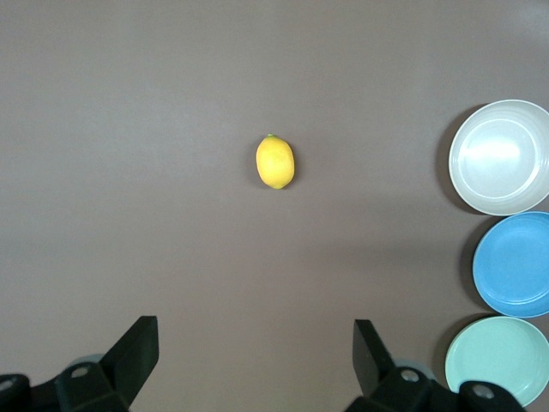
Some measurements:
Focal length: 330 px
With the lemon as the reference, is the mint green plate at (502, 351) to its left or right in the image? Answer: right
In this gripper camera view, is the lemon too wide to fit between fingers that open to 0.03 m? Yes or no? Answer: yes
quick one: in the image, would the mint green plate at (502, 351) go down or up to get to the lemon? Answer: up
